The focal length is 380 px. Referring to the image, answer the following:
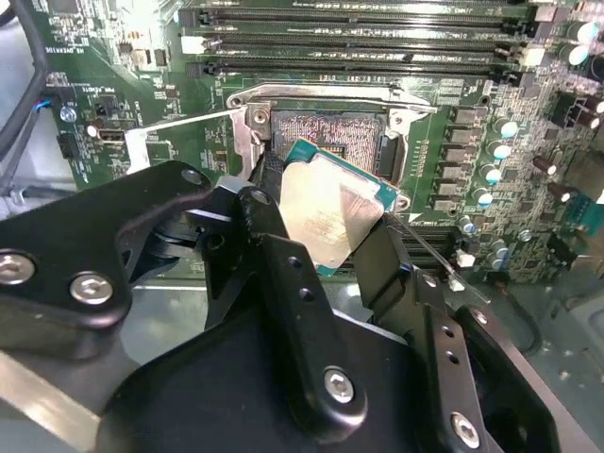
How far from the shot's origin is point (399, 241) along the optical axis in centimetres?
13.6

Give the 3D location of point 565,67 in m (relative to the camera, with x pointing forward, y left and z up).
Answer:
(0.179, -0.129, 0.076)

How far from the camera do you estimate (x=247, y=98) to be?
0.187 m

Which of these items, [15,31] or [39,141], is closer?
[15,31]

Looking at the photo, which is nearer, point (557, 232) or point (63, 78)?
point (63, 78)

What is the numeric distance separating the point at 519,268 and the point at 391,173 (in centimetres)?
12.0

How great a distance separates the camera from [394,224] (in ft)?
0.476

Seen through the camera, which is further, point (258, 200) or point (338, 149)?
point (338, 149)

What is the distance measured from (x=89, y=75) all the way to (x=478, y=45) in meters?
0.186

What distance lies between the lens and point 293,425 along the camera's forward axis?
0.059m

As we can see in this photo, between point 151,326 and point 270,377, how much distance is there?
18.2 centimetres

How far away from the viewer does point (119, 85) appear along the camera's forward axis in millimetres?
185

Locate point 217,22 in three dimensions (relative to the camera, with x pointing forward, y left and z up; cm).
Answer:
(16.4, 3.7, 9.0)

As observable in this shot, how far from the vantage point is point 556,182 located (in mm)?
213

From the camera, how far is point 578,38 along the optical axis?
6.51 inches

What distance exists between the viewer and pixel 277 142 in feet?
0.643

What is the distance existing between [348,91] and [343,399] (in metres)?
0.157

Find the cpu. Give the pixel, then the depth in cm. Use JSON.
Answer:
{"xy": [333, 195], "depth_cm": 14.0}
